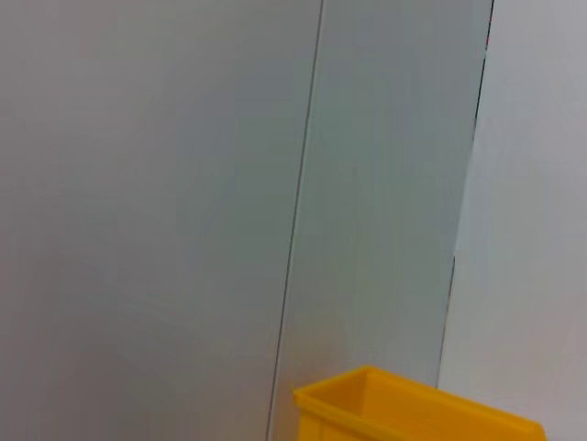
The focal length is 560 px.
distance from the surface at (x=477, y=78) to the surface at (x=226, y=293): 56.5 cm
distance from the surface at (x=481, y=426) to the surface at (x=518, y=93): 49.7 cm
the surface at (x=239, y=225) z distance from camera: 47.5 cm
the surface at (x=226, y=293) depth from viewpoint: 47.3 cm
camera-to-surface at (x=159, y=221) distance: 40.6 cm
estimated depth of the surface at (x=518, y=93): 81.6 cm
